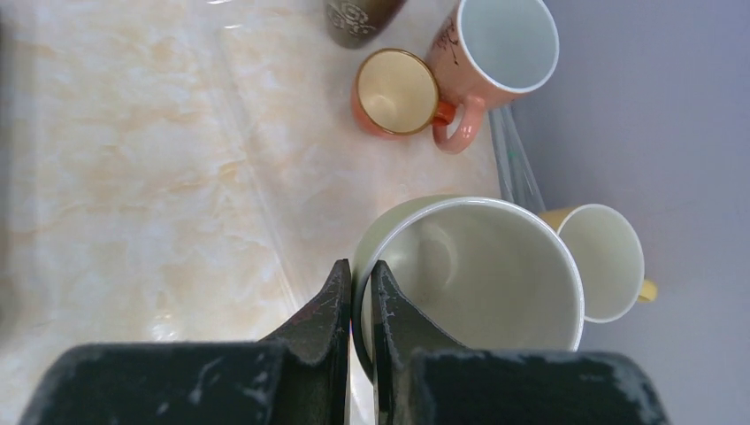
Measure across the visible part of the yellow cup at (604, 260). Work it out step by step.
True span ~ 7.8 cm
Edges: (579, 207), (627, 310)
Apparent span = sqrt((627 - 579)**2 + (310 - 207)**2) = 114 px
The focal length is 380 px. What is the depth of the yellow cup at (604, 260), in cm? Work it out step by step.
Distance from the camera = focal length * true span / apparent span = 380 * 7.8 / 114 = 26.0 cm
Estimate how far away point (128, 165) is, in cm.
27.4
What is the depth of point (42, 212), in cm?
25.6
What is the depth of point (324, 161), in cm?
31.8
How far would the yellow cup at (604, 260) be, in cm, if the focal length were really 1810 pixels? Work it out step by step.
Distance from the camera = focal length * true span / apparent span = 1810 * 7.8 / 114 = 123.8 cm
